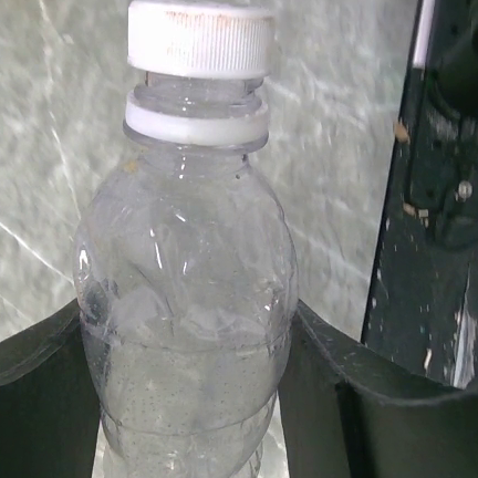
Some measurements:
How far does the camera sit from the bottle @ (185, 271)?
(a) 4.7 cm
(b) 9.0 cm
b
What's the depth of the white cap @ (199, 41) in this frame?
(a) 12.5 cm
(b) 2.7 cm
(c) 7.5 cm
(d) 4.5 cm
c
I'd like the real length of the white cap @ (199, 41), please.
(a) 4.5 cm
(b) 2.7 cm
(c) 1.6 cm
b
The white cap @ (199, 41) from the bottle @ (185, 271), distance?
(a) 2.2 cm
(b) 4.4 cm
b
